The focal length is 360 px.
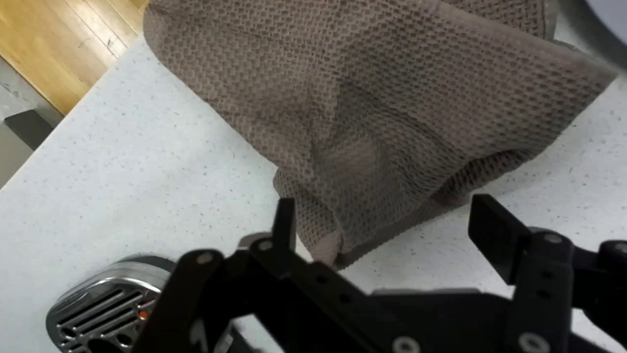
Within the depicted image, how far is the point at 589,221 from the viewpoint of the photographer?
0.27 meters

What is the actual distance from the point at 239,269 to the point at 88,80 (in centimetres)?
155.1

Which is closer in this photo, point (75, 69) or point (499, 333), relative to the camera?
point (499, 333)

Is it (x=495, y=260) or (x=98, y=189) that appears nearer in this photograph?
(x=495, y=260)

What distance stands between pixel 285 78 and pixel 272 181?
0.10 metres

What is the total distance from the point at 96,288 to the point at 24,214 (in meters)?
0.12

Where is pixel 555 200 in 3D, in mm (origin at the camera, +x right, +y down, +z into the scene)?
(179, 18, 269)

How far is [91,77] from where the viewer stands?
4.434ft

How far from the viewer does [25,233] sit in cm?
38.8

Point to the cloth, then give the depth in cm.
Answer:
(367, 123), 21.9 cm

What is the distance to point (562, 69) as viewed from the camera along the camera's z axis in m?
0.16

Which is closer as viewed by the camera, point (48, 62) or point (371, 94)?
point (371, 94)

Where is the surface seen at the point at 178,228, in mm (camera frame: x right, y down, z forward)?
(-132, 50, 346)

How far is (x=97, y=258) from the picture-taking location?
386 mm

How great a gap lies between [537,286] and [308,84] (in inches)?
6.47

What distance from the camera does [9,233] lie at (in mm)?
393

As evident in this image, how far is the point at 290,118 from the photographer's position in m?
0.23

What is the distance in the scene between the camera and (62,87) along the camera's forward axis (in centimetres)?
138.4
